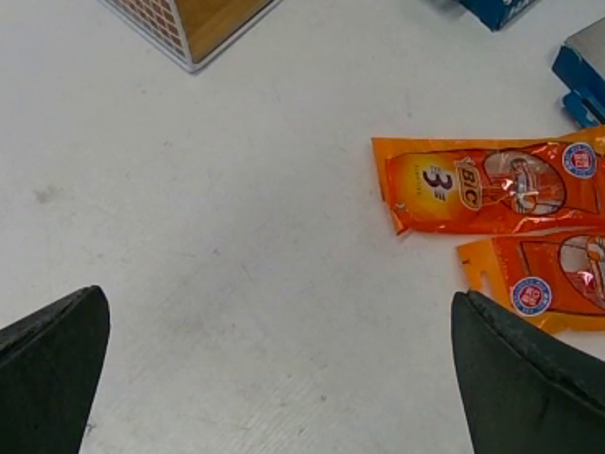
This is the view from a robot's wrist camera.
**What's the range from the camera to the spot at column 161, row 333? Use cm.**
Approx. 42.2 centimetres

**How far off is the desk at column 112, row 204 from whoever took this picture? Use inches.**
Approx. 18.2 inches

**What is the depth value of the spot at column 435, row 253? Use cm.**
Approx. 43.5 centimetres

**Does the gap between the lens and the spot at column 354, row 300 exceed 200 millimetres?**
Yep

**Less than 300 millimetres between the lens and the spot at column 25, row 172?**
Nope

